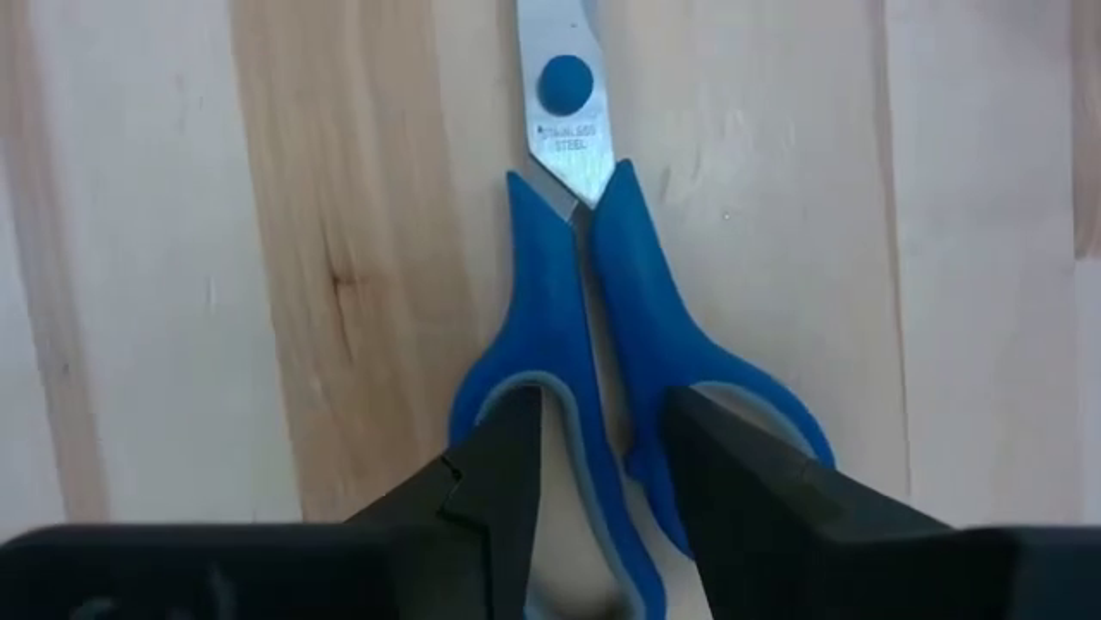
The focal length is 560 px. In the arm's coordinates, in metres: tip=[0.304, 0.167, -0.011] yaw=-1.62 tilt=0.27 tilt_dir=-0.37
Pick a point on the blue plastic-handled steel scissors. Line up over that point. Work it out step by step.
Blue plastic-handled steel scissors: at (635, 297)
Going straight down, the gripper lands at: (606, 408)
Error right in the image ≈ 0.004 m
Error up in the image ≈ 0.022 m
Image right, in the arm's axes = (cos(yaw), sin(yaw)) = (cos(-1.62), sin(-1.62)) = (-0.049, -0.999)
Image up, in the arm's axes = (-sin(yaw), cos(yaw)) = (0.999, -0.049)
Move = error right × image right + error up × image up = 0.004 × (-0.049, -0.999) + 0.022 × (0.999, -0.049) = (0.022, -0.005) m
New position = tip + move = (0.304, 0.167) + (0.022, -0.005) = (0.326, 0.162) m
Distance to move = √(0.022² + (-0.005)²) = 0.023 m
Lined up before the move (within 0.02 m)? 0.023 ≥ 0.02, so no
